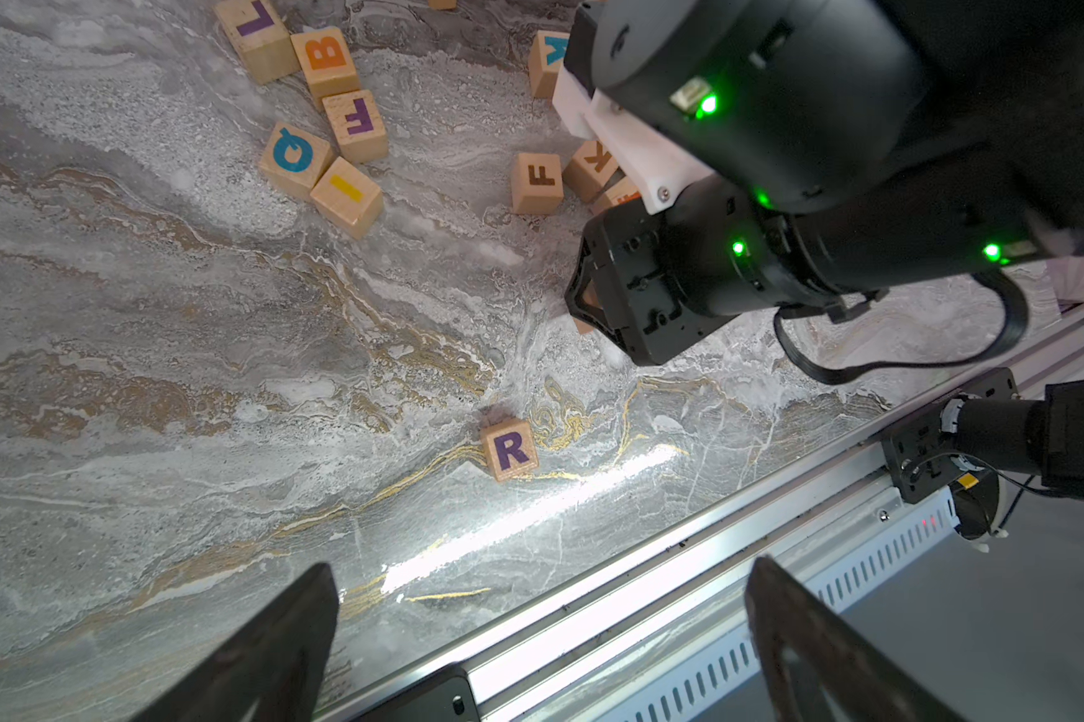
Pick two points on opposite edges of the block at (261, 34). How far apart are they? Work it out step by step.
Real size ≈ 3.0 cm
Endpoints: (235, 49), (282, 23)
Apparent size = sqrt((282 - 235)^2 + (49 - 23)^2) = 54 px
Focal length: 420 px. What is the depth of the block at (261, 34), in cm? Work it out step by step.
Depth = focal length * real size / apparent size = 420 * 3.0 / 54 = 23.3 cm
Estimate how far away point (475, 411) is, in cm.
29.2
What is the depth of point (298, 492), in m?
0.257
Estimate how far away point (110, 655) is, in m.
0.225
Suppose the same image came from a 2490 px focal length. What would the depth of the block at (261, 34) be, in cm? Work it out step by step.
Depth = focal length * real size / apparent size = 2490 * 3.0 / 54 = 138.3 cm
